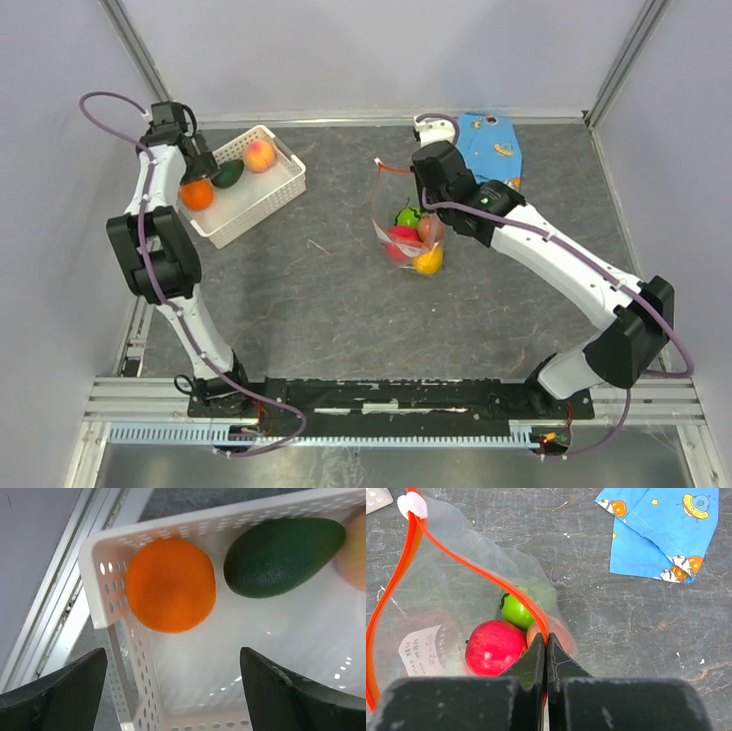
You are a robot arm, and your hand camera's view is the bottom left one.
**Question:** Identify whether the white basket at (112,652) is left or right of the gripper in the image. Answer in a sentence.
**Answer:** The answer is left.

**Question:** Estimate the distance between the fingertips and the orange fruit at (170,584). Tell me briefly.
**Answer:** Close to 0.059 m.

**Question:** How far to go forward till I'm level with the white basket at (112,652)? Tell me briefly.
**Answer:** About 0.016 m, forward only.

